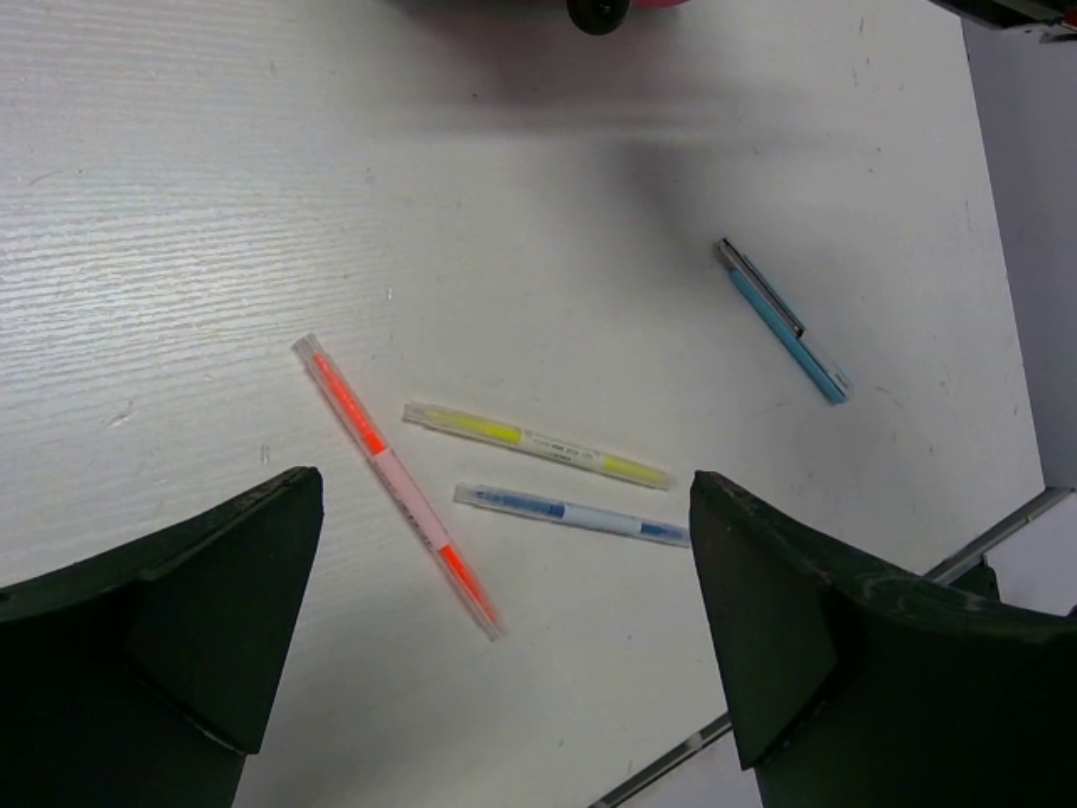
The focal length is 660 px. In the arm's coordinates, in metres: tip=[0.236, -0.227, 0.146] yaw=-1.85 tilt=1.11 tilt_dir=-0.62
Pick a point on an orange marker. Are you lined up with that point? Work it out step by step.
Orange marker: at (382, 458)
Spot straight below the gripper: (324, 487)
Error right in the image: about 0.022 m
Error up in the image: about 0.011 m
Image right, in the arm's axes = (cos(yaw), sin(yaw)) = (cos(-1.85), sin(-1.85)) = (-0.276, -0.961)
Image up, in the arm's axes = (-sin(yaw), cos(yaw)) = (0.961, -0.276)
Move = error right * image right + error up * image up = 0.022 * (-0.276, -0.961) + 0.011 * (0.961, -0.276) = (0.004, -0.024) m
Target = tip + move = (0.236, -0.227) + (0.004, -0.024) = (0.240, -0.251) m
Distance to move = sqrt(0.004^2 + (-0.024)^2) = 0.024 m
Lined up (within 0.02 m)? 0.024 >= 0.02, so no
